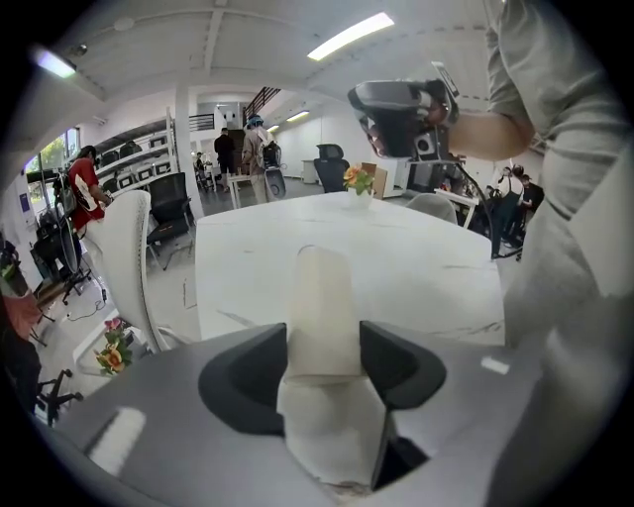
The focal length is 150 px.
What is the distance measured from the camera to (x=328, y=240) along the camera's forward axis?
0.307 m

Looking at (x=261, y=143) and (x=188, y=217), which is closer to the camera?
(x=188, y=217)

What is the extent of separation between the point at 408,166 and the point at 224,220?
6.053 m

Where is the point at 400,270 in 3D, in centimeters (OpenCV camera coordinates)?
(13.5, 3.2, 22.6)

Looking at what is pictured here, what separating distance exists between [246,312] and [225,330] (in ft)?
0.102

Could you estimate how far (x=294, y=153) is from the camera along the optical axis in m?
5.200

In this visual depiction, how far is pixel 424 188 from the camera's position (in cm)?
437.6

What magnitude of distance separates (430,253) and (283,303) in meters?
0.302

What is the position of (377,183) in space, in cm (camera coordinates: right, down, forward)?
(147.0, -169.5, 336.0)

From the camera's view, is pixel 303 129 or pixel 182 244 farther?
pixel 303 129

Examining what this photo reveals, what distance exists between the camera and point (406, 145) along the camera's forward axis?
168mm

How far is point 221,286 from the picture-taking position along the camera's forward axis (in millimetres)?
187

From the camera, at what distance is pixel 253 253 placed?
10.26 inches

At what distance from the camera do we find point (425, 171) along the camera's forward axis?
4.115 metres

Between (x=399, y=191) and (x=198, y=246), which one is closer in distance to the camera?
(x=198, y=246)

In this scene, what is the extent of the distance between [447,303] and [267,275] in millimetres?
264

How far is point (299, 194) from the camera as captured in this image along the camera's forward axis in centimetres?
375.0
